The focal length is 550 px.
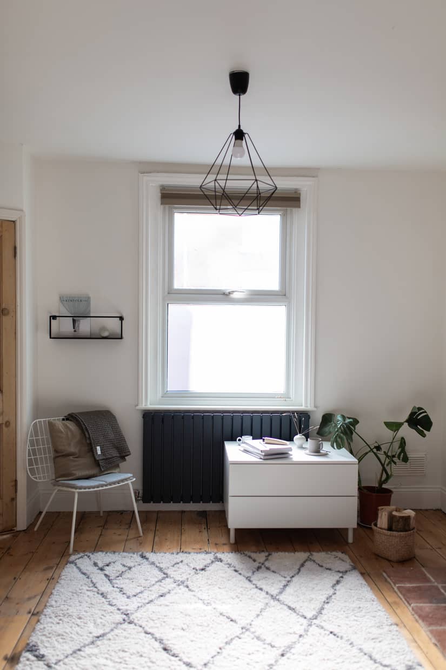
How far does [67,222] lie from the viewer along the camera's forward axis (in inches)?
151

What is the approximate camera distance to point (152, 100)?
274 centimetres

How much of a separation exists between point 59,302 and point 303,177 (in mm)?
1928

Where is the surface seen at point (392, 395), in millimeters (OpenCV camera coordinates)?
(1240, 440, 4027)

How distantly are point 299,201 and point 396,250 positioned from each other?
2.60 ft

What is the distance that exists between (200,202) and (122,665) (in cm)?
282

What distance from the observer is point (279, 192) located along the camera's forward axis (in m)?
3.96

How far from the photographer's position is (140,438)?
3953 millimetres

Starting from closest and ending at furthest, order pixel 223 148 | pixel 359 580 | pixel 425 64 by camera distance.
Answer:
pixel 425 64
pixel 359 580
pixel 223 148

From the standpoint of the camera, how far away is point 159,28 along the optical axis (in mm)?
2051

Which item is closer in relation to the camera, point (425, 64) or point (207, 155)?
point (425, 64)

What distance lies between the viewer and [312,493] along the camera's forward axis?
340 cm

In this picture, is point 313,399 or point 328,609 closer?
point 328,609

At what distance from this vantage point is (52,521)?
3707 mm

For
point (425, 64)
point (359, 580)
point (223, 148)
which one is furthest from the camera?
point (223, 148)

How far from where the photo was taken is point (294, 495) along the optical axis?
11.2ft

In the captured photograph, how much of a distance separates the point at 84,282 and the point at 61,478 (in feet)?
4.36

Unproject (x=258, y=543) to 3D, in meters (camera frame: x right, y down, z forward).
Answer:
(0.22, 1.29, 3.43)

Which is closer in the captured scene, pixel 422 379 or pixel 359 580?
pixel 359 580

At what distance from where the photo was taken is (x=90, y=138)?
3.34 m

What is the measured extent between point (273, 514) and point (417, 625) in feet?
3.51

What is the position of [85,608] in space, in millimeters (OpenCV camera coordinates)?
(-651, 1289, 2605)

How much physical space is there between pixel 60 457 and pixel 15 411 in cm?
42
